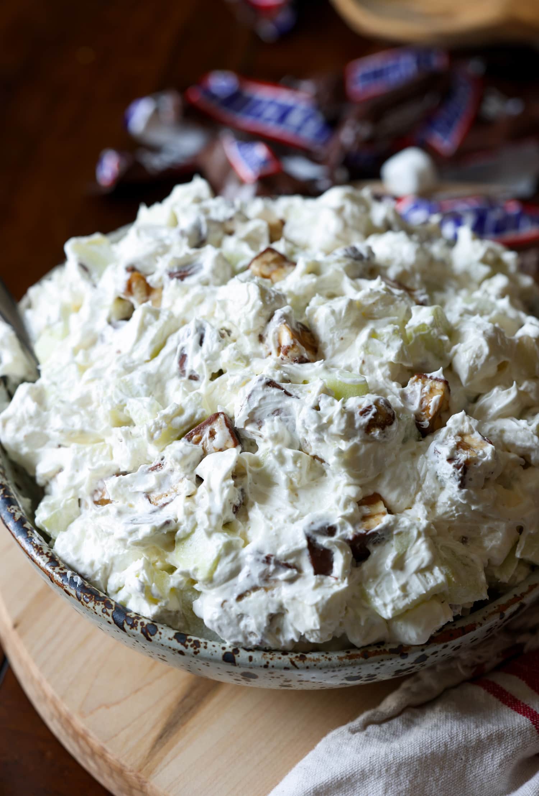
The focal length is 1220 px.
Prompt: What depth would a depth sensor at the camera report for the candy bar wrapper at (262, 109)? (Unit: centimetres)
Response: 63

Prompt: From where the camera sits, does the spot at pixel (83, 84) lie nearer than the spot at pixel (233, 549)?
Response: No

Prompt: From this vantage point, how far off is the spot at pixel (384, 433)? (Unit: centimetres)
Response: 35

